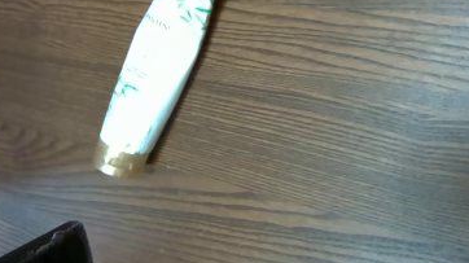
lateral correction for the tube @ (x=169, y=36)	left
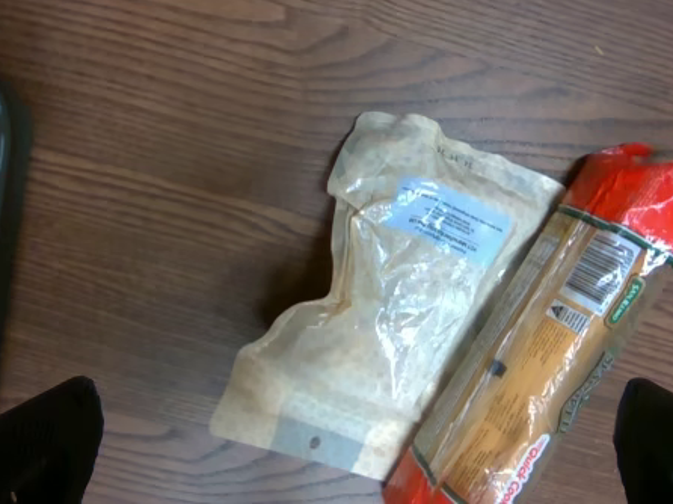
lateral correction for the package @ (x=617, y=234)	right
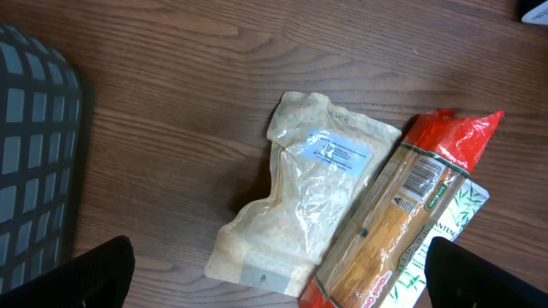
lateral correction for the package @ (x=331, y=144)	right
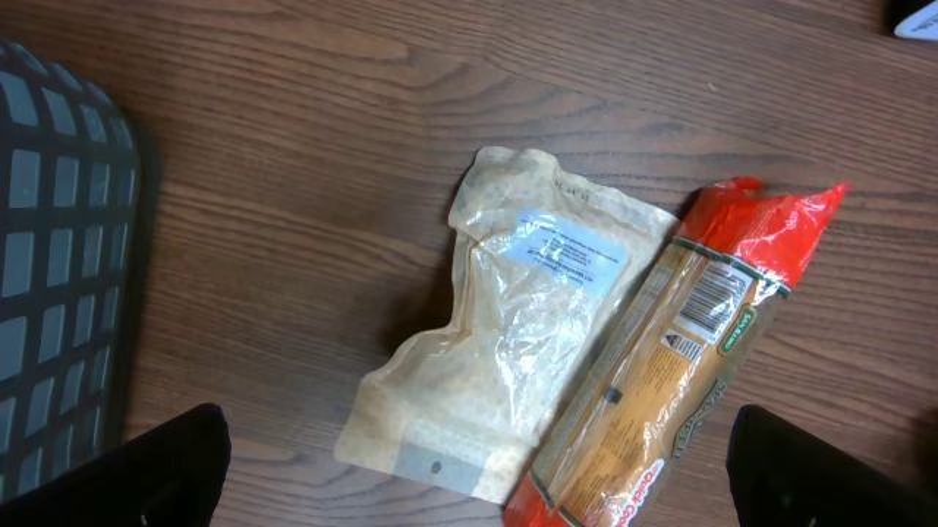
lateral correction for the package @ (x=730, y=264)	right
